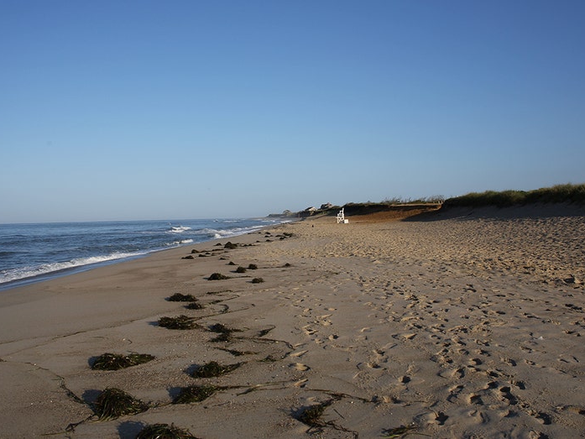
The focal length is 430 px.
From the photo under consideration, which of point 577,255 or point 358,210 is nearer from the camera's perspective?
point 577,255

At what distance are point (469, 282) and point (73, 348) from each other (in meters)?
7.89

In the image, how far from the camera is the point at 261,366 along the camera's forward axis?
5.04 meters

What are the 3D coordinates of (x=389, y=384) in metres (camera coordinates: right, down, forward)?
(0.98, 1.67, 4.49)

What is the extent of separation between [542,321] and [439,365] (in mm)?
2526

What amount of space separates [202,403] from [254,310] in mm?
3656

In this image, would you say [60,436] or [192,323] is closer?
[60,436]

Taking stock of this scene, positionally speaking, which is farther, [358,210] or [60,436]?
[358,210]

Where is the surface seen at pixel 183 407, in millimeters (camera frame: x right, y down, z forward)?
(-1031, 1771, 4018)

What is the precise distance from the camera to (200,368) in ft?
16.1

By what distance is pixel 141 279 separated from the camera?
39.4 ft

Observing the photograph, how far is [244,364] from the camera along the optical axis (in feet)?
16.8

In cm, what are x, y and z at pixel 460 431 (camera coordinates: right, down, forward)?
(133, 169, 358)

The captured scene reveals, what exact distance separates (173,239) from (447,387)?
1277 inches

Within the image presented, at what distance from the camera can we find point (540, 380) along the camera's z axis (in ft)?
14.6

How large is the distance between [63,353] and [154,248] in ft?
69.2

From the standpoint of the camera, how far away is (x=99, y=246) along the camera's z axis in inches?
1121

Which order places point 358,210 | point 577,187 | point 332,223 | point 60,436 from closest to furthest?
point 60,436 < point 577,187 < point 332,223 < point 358,210

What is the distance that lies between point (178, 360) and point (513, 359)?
3.89 metres

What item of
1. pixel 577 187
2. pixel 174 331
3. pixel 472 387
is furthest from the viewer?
pixel 577 187

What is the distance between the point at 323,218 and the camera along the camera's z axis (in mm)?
57507

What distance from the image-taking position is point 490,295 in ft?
27.3

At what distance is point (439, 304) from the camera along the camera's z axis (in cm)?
776
